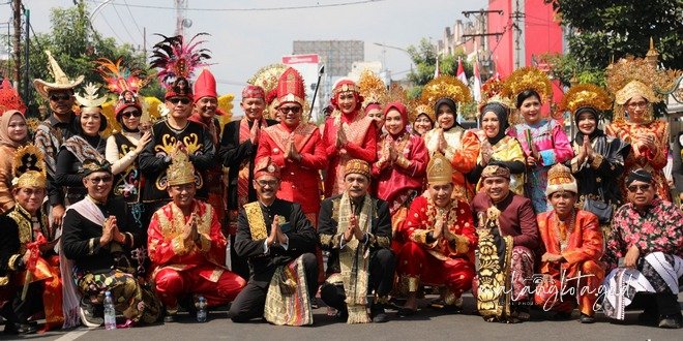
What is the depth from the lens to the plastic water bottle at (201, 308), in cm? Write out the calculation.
Edge pixels: (200, 295), (201, 322)
Physical span parallel to the image plane ≈ 22.0 cm
Span in the image = √((201 - 200)² + (322 - 295)²) = 27 px
Focal length ≈ 980 px
Distance = focal length × physical span / span in the image = 980 × 22.0 / 27 = 798.5 cm
